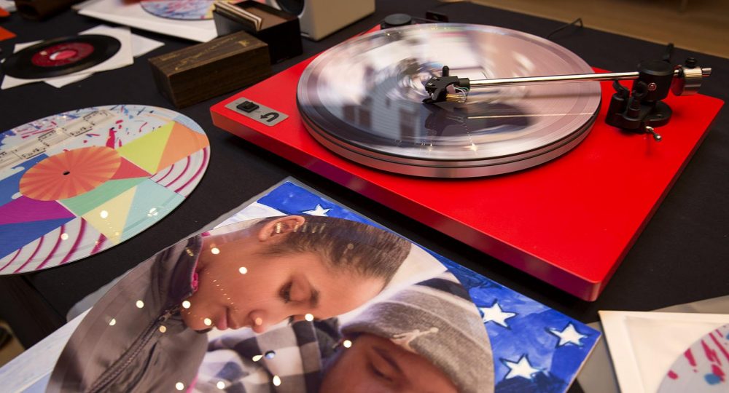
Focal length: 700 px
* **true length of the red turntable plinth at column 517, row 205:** 399 millimetres
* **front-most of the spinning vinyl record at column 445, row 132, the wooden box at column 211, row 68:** the spinning vinyl record
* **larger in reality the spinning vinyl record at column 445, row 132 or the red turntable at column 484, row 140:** the red turntable
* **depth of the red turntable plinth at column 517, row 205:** 608 millimetres
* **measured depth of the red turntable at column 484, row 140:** 638 millimetres
